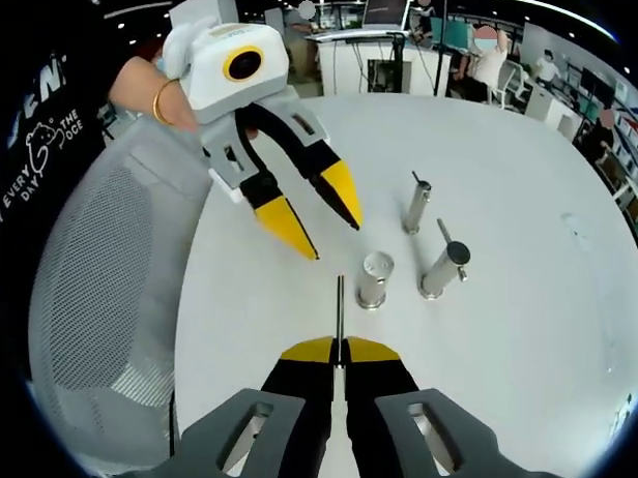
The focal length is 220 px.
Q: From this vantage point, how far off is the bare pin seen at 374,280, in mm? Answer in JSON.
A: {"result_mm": 130}
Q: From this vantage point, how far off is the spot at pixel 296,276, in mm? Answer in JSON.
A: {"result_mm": 204}
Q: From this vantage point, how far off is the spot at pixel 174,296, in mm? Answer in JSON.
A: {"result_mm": 253}
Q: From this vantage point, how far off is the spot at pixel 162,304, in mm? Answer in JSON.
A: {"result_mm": 230}
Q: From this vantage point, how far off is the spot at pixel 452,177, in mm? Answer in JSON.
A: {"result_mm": 256}
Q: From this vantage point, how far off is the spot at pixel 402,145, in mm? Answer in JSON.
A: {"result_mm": 305}
